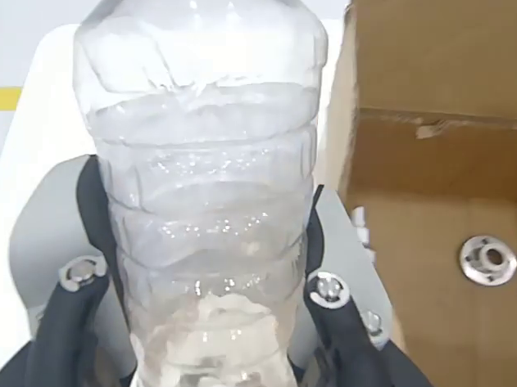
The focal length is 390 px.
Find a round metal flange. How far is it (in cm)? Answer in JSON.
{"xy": [486, 260], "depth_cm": 41.3}
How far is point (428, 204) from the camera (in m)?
0.456
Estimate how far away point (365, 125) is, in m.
0.355
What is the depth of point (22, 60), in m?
1.415
